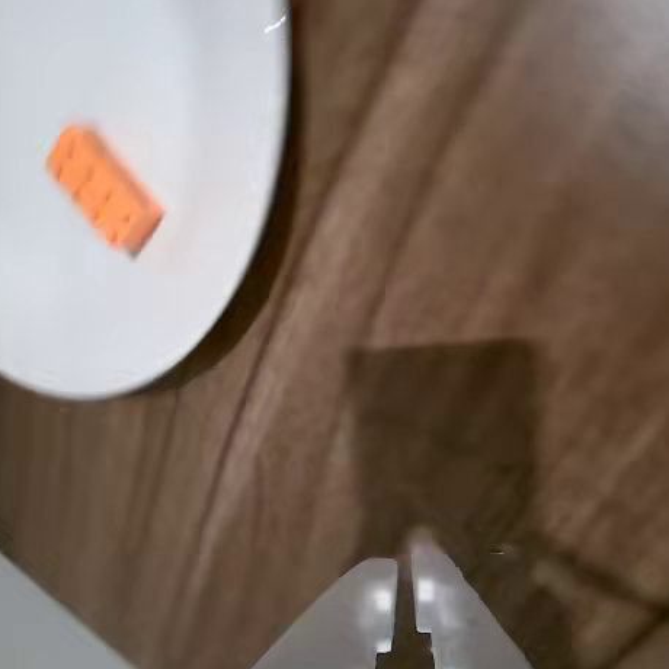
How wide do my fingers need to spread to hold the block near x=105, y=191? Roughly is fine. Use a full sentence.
Side to side, the width of the block near x=105, y=191 is about 2 centimetres.
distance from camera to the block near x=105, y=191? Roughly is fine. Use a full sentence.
The camera is separated from the block near x=105, y=191 by 16 centimetres.
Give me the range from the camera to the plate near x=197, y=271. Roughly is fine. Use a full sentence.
Relative to the camera, the plate near x=197, y=271 sits at a depth of 16 centimetres.
